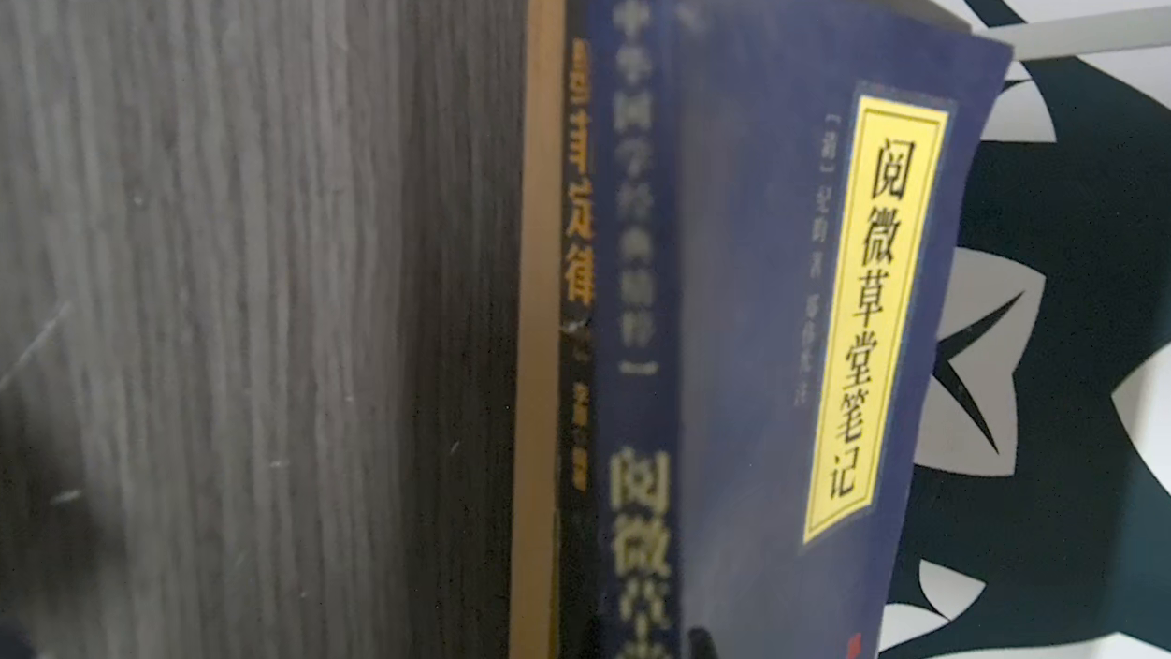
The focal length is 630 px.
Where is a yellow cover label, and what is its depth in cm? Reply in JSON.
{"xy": [894, 159], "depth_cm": 13.7}
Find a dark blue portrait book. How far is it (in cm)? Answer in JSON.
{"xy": [788, 109], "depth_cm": 10.6}
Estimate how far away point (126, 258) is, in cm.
9.0
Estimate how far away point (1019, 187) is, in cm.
33.6
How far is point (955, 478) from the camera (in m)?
0.369
